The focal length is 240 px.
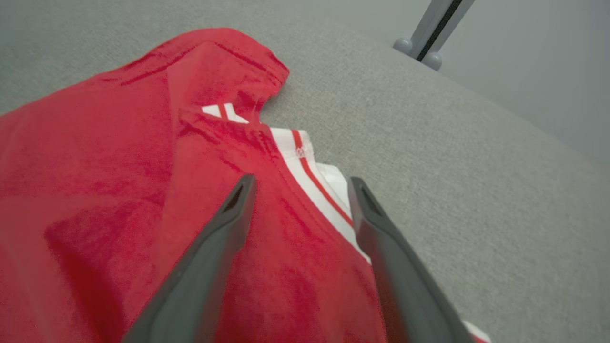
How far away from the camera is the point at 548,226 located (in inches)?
6.74

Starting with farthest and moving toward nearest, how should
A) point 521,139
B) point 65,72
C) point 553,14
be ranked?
point 553,14, point 521,139, point 65,72

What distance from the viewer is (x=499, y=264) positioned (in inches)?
5.81

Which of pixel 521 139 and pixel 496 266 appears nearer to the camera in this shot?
pixel 496 266

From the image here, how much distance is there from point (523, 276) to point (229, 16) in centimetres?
33.1

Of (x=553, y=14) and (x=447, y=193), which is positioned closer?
(x=447, y=193)

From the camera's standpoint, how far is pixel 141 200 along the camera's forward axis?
128 millimetres

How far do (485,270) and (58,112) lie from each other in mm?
291

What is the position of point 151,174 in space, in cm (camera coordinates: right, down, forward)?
(-9.2, 0.3, 13.8)

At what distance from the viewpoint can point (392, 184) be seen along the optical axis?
163 mm

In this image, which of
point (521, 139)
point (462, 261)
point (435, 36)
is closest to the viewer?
point (462, 261)

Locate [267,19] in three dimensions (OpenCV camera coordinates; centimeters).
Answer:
(-4.0, -16.1, 24.9)

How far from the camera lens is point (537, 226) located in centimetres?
16.9

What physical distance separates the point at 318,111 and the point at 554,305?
0.685ft

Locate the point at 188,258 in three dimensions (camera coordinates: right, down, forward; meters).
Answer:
(-0.033, 0.025, 0.065)

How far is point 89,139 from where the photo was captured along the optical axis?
0.14 m

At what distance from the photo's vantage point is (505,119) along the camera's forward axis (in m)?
0.24

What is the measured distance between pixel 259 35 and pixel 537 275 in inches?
11.68

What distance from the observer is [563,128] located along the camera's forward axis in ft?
1.47

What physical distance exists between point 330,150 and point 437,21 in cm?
46.6

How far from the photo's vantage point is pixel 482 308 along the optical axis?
0.13 meters

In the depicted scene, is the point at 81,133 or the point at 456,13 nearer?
the point at 81,133

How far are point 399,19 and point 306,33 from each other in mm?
344
